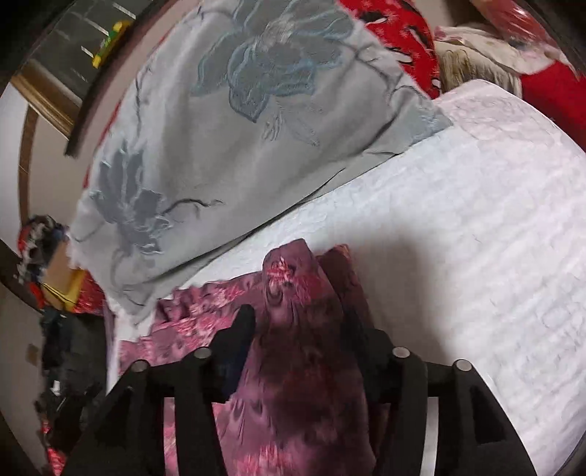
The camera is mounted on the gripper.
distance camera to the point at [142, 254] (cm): 28.0
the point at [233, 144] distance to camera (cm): 19.0
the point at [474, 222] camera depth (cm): 11.8
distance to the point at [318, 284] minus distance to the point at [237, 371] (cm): 4.8
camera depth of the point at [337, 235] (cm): 19.1
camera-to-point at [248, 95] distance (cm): 16.3
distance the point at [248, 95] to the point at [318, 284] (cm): 17.0
